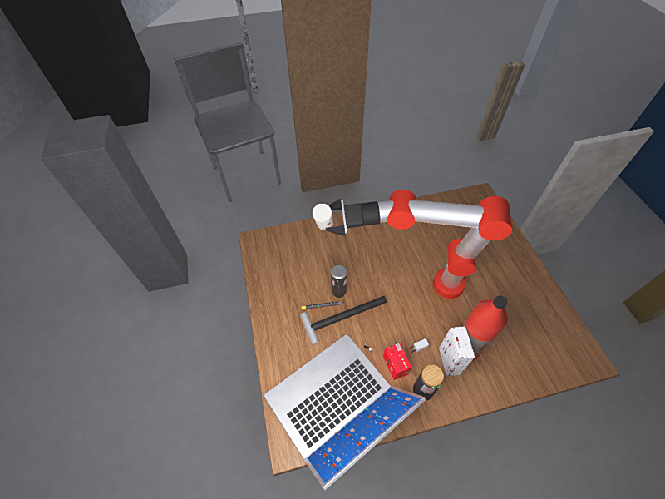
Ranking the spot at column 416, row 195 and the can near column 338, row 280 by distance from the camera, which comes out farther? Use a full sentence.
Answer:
Measured from the camera, the farther of the spot at column 416, row 195 and the can near column 338, row 280 is the spot at column 416, row 195.
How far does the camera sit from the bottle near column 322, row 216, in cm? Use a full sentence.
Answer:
Seen from the camera, the bottle near column 322, row 216 lies at a depth of 108.6 centimeters.
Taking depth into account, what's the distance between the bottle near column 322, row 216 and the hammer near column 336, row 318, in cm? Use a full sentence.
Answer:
The bottle near column 322, row 216 and the hammer near column 336, row 318 are 35.7 centimeters apart.
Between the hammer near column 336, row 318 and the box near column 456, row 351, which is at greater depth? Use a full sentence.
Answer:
Of the pair the hammer near column 336, row 318 and the box near column 456, row 351, the one farther out is the hammer.
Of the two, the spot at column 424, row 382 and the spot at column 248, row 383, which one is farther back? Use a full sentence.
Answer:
Looking at the spot at column 424, row 382 and the spot at column 248, row 383, the one further back is the spot at column 248, row 383.
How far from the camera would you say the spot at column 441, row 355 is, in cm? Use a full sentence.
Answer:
From where the picture was taken, the spot at column 441, row 355 is about 118.8 centimeters away.
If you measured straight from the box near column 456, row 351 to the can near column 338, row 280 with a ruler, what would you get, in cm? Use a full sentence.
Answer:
The box near column 456, row 351 and the can near column 338, row 280 are 40.4 centimeters apart.
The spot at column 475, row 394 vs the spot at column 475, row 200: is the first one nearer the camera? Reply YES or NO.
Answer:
YES
